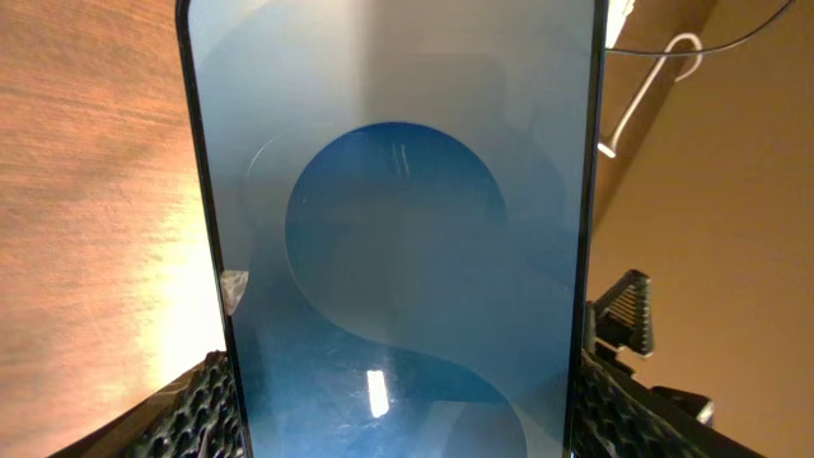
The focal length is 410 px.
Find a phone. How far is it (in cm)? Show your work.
Position in the image: (394, 113)
Opposite edges: (209, 229), (588, 229)
Apparent span = 588 − 209 = 379 px
Actual span ≈ 7.6 cm
Distance = focal length × actual span ÷ apparent span = 410 × 7.6 ÷ 379 = 8.2 cm
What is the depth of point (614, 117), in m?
0.643
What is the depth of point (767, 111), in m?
0.678
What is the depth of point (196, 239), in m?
0.247
